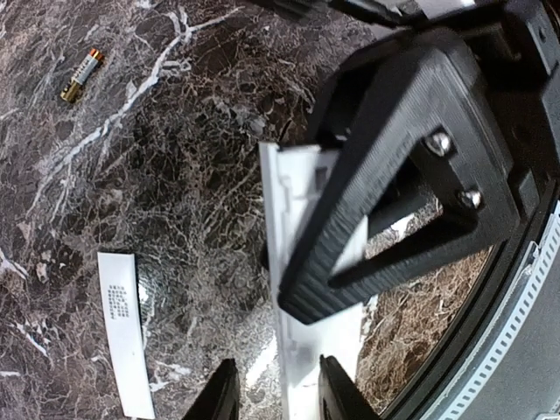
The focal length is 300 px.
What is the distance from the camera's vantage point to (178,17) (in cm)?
18.6

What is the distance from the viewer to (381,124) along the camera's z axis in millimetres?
65

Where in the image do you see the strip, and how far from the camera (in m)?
(123, 342), 0.195 m

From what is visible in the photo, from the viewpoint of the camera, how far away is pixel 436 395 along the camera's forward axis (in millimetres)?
246

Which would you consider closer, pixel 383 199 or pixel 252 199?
pixel 383 199

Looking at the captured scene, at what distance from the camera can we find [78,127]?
183mm

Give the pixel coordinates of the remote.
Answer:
(308,368)

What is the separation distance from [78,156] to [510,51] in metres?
0.241

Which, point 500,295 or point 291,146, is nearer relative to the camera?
point 291,146

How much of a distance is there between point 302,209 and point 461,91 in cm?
5.2

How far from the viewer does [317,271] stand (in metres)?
0.081

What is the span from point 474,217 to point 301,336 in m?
0.068

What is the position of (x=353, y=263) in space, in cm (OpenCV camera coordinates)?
(2.5, 1.6, 8.9)

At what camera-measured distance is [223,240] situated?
0.670 ft

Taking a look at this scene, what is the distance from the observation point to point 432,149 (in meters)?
0.069

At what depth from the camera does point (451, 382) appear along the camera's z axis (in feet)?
0.810

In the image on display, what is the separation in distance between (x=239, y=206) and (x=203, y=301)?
0.240ft

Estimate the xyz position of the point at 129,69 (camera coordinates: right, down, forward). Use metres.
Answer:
(-0.104, -0.103, 0.185)

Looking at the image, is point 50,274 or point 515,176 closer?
point 515,176
